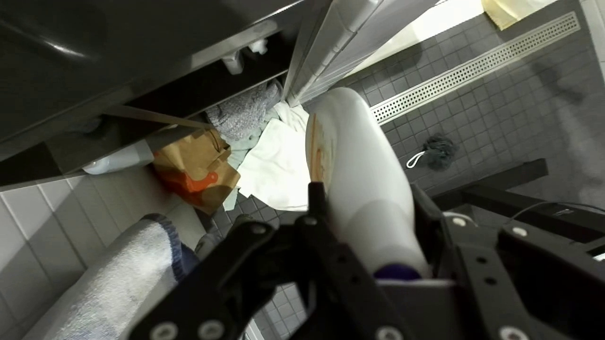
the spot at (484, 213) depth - 127.5 centimeters.
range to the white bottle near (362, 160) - 15.2 centimeters.
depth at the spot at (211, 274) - 9.6 centimeters.
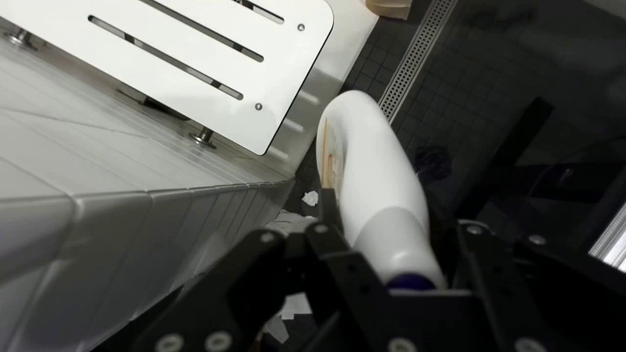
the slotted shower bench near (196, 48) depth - 74.5 centimeters.
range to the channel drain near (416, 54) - 121.4 centimeters.
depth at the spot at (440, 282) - 11.7 centimeters.
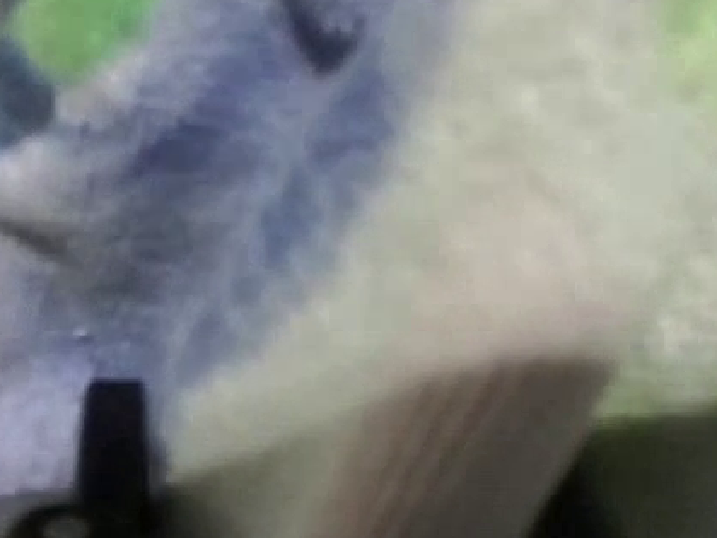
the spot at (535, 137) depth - 11.5 centimeters.
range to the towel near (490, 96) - 11.6 centimeters.
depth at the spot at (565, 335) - 11.7 centimeters.
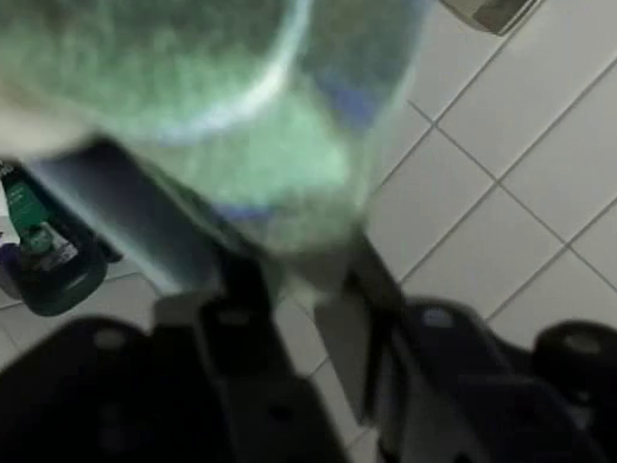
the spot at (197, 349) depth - 12.3 centimeters.
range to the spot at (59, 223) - 82.5 centimeters.
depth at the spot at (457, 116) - 79.4 centimeters.
